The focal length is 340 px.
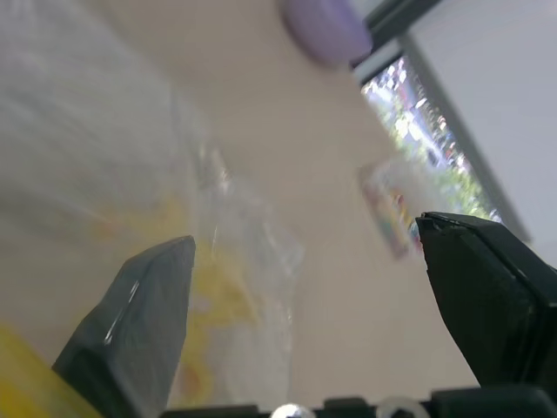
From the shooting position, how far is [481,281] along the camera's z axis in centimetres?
6.9

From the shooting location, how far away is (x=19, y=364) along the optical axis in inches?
2.55

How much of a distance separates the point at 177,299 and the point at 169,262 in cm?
1.1

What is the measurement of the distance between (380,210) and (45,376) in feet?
1.194

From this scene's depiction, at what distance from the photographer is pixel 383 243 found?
0.355 m

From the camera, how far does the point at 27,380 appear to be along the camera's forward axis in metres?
0.058

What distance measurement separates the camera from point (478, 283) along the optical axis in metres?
0.070

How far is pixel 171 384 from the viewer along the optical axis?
7.9 cm

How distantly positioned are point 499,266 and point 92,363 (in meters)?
0.076

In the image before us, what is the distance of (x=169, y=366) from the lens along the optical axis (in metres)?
0.079

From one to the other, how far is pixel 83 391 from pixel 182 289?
0.134 ft

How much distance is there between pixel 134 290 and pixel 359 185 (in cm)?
33.4

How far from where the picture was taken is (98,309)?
0.065m

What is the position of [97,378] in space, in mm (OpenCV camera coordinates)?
(-30, 29, 57)

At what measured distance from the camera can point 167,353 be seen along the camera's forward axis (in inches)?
3.11

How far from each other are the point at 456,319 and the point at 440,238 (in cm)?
2.0

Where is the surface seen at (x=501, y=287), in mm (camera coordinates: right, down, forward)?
(42, 15, 64)

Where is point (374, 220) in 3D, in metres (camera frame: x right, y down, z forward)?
(0.106, 0.013, 0.364)
